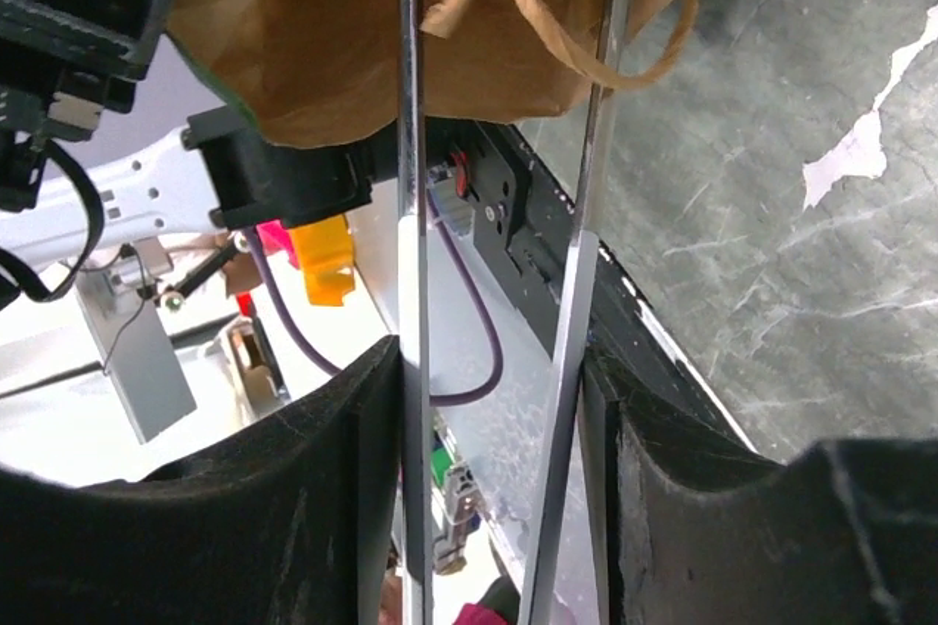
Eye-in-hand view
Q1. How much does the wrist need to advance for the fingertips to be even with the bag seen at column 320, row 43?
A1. Around 8.1 cm to go.

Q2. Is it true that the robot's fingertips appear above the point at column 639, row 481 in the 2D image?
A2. Yes.

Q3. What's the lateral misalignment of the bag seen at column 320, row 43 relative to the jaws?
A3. From here, 5.1 cm left.

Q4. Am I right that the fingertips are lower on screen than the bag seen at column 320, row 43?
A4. Yes.

